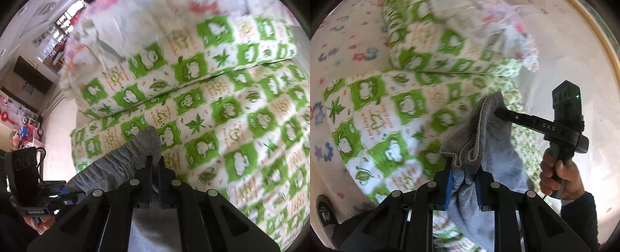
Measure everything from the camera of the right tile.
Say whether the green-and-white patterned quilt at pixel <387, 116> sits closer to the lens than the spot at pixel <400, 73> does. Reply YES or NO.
YES.

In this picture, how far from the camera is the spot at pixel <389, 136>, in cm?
12.3 centimeters.

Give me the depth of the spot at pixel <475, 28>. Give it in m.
About 0.131 meters from the camera.

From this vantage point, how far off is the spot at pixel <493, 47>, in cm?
The spot at pixel <493, 47> sits about 18.3 centimeters away.

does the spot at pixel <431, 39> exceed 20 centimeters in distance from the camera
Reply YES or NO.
NO.

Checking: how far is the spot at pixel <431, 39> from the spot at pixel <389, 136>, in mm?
roughly 139 millimeters

